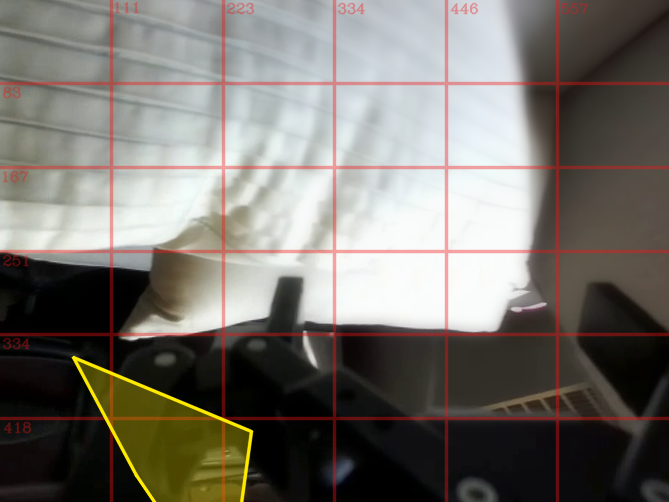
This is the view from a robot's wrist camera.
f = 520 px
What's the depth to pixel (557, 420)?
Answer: roughly 9.7 cm
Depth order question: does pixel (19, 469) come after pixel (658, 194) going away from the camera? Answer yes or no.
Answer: yes
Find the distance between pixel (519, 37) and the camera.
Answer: roughly 46.2 cm
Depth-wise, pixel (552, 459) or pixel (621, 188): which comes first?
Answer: pixel (552, 459)
